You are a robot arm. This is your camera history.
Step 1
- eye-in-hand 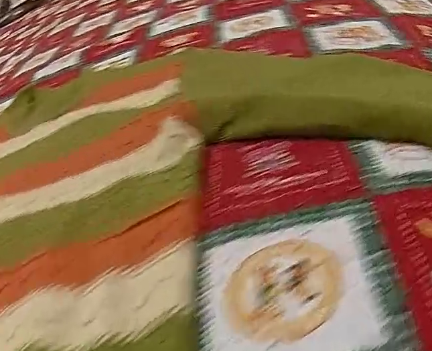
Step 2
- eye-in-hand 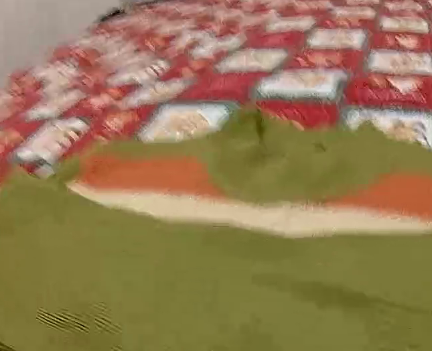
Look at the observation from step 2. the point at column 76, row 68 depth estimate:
0.86m.
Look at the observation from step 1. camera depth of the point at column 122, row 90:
0.42m.
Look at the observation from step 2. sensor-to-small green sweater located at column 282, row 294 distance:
0.17m.
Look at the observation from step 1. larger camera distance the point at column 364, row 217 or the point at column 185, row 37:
The point at column 185, row 37.
